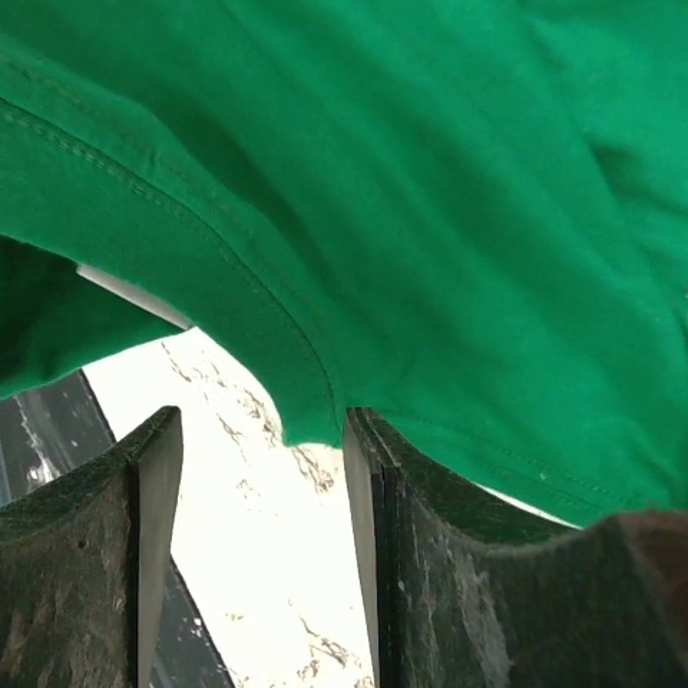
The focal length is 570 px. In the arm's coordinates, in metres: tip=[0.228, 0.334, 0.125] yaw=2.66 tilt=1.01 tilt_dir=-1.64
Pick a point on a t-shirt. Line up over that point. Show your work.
T-shirt: pixel (447, 215)
Where the gripper would land: (394, 391)
Error right in the picture ≈ 0.027 m
Error up in the picture ≈ 0.065 m
Picture right, in the arm's axes = (cos(yaw), sin(yaw)) = (cos(2.66), sin(2.66)) = (-0.886, 0.463)
Picture up, in the arm's axes = (-sin(yaw), cos(yaw)) = (-0.463, -0.886)
Move = error right × picture right + error up × picture up = 0.027 × (-0.886, 0.463) + 0.065 × (-0.463, -0.886) = (-0.054, -0.045) m
New position = tip + move = (0.228, 0.334) + (-0.054, -0.045) = (0.174, 0.289) m
Distance to move = √((-0.054)² + (-0.045)²) = 0.070 m
Lined up already (within 0.02 m)? 0.070 ≥ 0.02, so no
